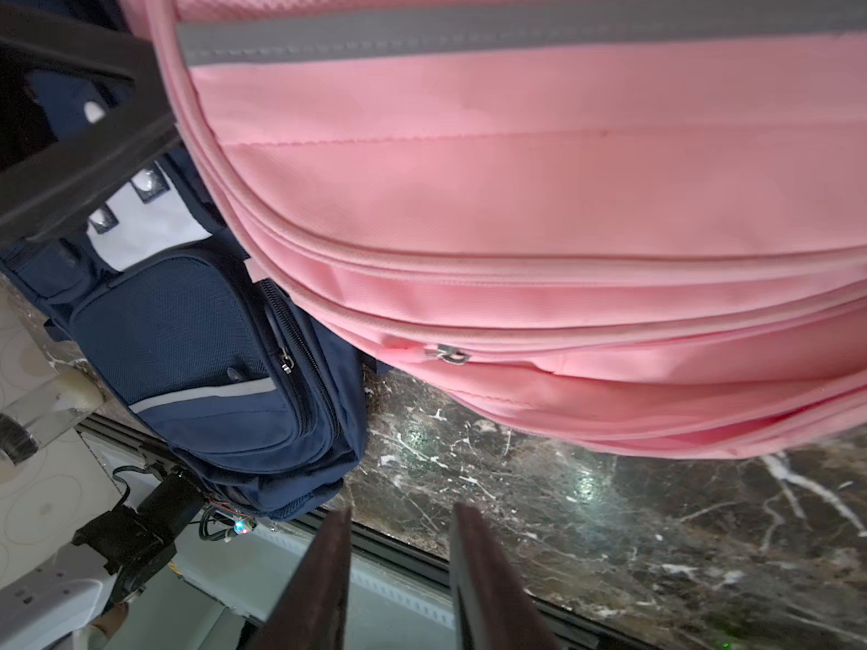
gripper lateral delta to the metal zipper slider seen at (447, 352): 1.8 cm to the right
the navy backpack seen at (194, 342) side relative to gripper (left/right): Left
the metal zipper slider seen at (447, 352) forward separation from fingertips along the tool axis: 6.3 cm
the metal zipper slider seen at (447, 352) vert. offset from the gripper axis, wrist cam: 1.1 cm up
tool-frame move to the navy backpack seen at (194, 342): 15.8 cm to the left / 5.4 cm down / 18.1 cm forward
